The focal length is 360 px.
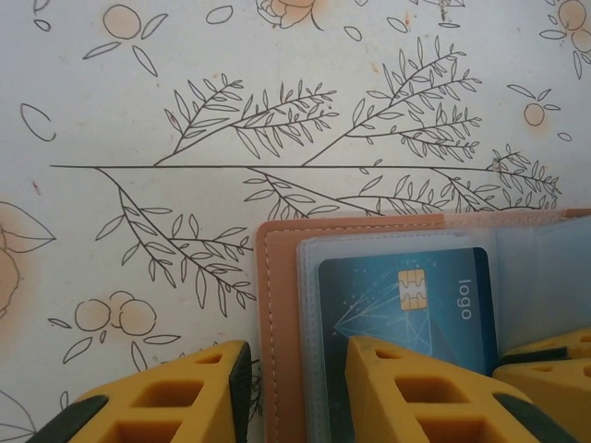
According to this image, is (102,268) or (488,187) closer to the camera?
(102,268)

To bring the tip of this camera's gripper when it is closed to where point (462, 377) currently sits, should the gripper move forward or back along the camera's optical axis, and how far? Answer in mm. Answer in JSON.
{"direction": "back", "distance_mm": 25}

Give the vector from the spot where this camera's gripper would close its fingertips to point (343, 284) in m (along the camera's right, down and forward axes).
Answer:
(0.012, -0.018, 0.006)

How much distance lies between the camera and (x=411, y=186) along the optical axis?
4.43 inches

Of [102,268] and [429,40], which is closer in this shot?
[102,268]

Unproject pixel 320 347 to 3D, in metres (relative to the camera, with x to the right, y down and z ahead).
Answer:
(0.008, 0.034, 0.097)

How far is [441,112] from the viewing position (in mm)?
116

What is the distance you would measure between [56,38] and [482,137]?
0.127 meters

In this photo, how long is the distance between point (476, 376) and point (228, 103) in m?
0.088

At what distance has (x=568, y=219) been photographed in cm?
12.4

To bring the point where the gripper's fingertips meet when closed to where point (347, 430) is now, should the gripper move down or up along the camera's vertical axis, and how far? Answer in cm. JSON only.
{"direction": "down", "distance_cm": 2.2}

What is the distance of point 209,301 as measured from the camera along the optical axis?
0.097 m

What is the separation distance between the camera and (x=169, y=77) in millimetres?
97

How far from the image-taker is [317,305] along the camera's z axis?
0.098 meters

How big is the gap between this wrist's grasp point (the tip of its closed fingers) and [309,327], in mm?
8

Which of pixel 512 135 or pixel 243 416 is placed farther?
pixel 512 135

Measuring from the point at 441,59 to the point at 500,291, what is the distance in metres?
0.076

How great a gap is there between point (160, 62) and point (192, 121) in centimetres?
1.8

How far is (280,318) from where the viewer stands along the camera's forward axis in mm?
98

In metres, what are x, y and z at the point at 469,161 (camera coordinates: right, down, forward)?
(0.058, -0.020, 0.118)

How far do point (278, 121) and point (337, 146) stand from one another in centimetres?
1.9

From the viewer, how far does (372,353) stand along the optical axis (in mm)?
80

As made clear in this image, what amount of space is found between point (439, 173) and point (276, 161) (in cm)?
5.2

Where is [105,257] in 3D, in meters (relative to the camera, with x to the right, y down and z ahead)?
(-0.047, 0.009, 0.092)

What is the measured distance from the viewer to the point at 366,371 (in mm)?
72
